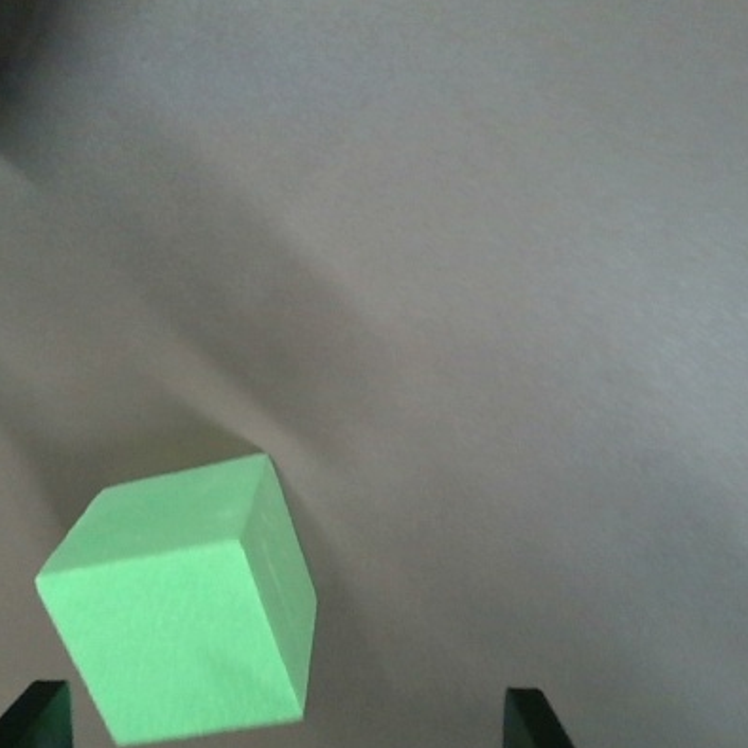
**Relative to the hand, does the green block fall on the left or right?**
Left

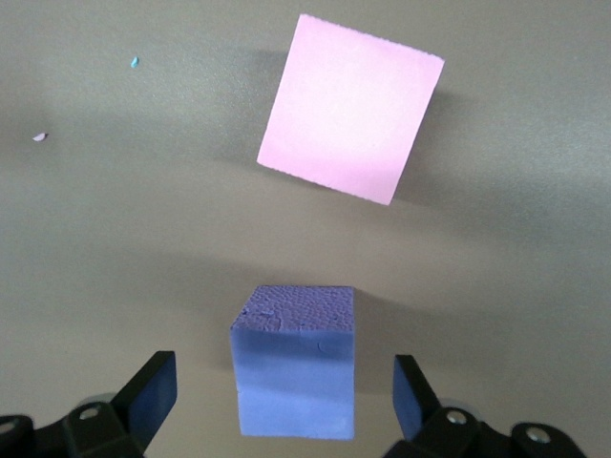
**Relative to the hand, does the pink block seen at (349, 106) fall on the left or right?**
Right

